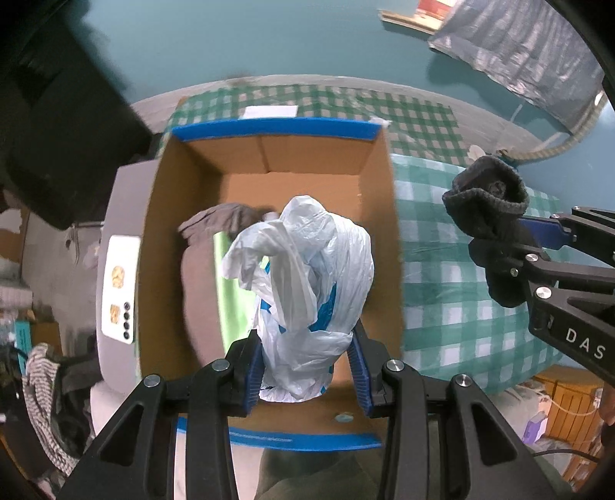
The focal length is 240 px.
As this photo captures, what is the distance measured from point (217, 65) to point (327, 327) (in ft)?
3.090

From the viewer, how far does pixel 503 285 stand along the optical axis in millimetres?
99

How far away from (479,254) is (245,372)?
0.136 meters

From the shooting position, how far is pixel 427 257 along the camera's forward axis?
290 mm

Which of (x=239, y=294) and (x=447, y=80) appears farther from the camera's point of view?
(x=447, y=80)

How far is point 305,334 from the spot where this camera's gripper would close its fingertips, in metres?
0.039

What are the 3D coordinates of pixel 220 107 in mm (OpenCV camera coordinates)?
(-320, -568, 706)

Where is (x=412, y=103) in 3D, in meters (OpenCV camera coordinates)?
(0.417, -0.609, 0.705)

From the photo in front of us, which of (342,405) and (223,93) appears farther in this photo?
(223,93)

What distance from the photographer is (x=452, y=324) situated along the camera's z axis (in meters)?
0.275

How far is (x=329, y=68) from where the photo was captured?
636 mm

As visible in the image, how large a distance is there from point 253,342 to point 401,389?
63mm

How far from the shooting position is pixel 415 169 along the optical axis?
1.015ft

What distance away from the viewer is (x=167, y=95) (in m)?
0.682

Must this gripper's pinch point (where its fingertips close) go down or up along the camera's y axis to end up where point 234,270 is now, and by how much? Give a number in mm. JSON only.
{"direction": "up", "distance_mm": 30}

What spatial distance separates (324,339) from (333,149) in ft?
0.714

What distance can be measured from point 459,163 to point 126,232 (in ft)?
3.194

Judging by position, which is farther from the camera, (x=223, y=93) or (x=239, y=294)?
(x=223, y=93)

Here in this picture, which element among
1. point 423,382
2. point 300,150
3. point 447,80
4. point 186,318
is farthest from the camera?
point 447,80

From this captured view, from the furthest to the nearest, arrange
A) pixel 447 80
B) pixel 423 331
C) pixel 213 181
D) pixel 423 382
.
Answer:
1. pixel 447 80
2. pixel 213 181
3. pixel 423 331
4. pixel 423 382

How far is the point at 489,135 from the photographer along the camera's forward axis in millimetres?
799

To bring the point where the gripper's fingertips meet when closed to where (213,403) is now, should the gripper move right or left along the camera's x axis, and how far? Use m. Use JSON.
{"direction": "left", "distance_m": 0.028}

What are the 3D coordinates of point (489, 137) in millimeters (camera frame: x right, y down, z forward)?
(949, -629, 813)

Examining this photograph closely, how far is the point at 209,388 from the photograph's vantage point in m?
0.063

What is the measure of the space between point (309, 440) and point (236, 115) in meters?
0.904

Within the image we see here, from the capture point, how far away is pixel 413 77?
0.615 m

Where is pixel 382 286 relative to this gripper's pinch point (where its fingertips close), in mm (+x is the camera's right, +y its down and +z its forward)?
(71, -9, 81)
